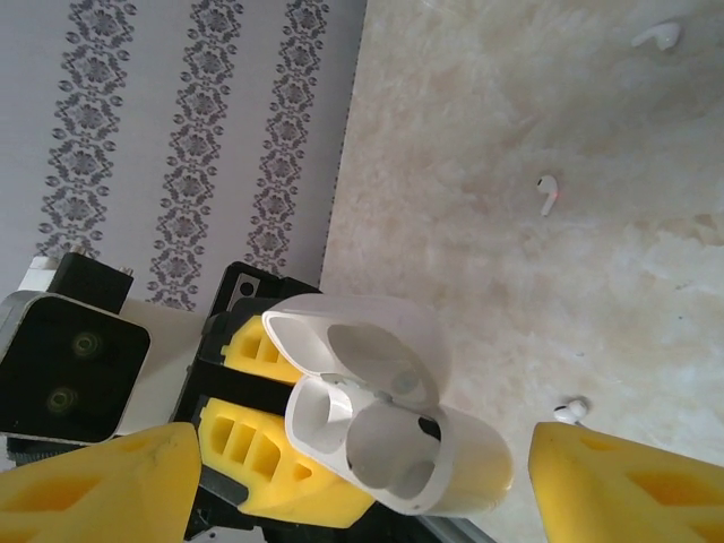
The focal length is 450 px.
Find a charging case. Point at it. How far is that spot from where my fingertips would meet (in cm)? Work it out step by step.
Where the fingertips would meet: pixel (365, 444), depth ~ 9.3 cm
Charging case: pixel (365, 413), depth ~ 9.4 cm
Ahead = object depth - fingertip depth = 9.4 - 9.3 = 0.1 cm
Right of the fingertips ~ 0.0 cm
Down from the fingertips ~ -0.6 cm
Total distance = sqrt(ahead**2 + right**2 + down**2) = sqrt(0.1**2 + 0.0**2 + (-0.6)**2) = 0.6 cm
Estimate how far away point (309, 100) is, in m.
0.725
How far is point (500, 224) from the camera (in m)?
0.414
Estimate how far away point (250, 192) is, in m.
0.695
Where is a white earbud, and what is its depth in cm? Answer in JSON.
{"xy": [546, 183], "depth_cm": 37.1}
